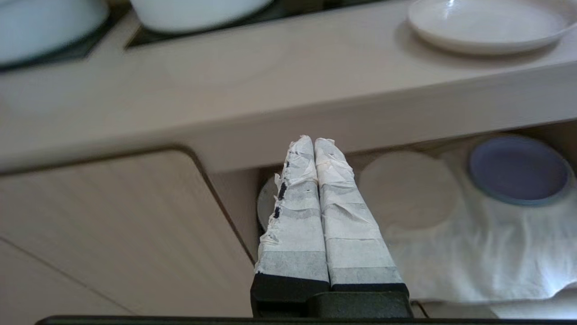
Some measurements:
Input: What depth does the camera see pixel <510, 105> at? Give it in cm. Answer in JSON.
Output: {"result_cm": 38.3}
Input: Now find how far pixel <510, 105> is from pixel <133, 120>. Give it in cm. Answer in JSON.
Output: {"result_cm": 50.2}
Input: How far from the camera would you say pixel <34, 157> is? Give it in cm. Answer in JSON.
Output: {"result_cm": 40.2}
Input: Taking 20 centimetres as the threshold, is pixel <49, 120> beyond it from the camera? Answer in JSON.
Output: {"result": true}
